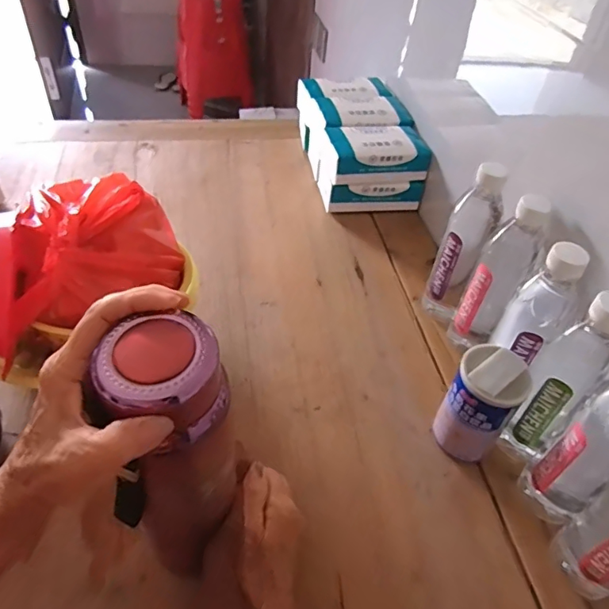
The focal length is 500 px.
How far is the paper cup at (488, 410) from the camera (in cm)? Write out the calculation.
Endpoints: (508, 349), (454, 458)
Real span ≈ 12.4 cm
Span in pixels = √((508 − 454)² + (458 − 349)²) = 122 px
Depth = focal length × real span / span in pixels = 500 × 12.4 / 122 = 50.8 cm
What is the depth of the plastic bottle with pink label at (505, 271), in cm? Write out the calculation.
Endpoints: (536, 194), (467, 348)
Real span ≈ 19.0 cm
Span in pixels = √((536 − 467)² + (348 − 194)²) = 169 px
Depth = focal length × real span / span in pixels = 500 × 19.0 / 169 = 56.2 cm
